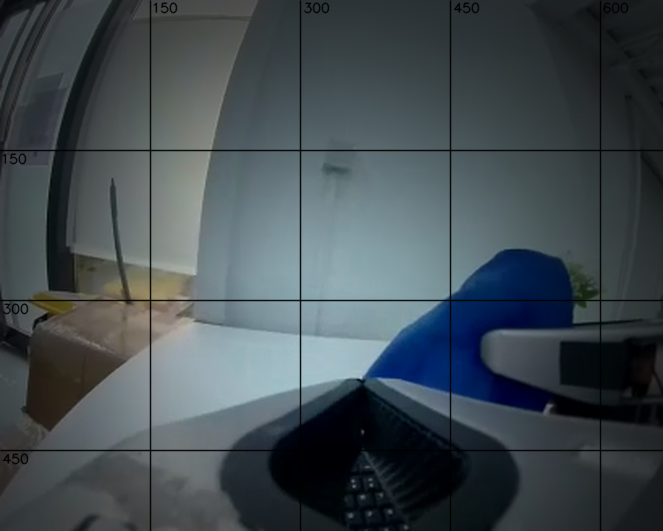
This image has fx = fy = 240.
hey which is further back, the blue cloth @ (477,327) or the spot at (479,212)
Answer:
The spot at (479,212) is the farther one.
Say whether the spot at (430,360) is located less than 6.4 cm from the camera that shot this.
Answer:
no
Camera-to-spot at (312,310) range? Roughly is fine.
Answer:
75 cm or so.
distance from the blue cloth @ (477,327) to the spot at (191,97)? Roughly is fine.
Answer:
I get 128 cm.
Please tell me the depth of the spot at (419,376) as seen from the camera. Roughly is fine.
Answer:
About 12 cm.
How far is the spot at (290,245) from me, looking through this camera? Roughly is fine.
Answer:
About 71 cm.
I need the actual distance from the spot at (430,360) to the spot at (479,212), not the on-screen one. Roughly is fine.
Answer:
Straight line: 82 cm.
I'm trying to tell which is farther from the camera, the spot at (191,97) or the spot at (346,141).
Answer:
the spot at (191,97)
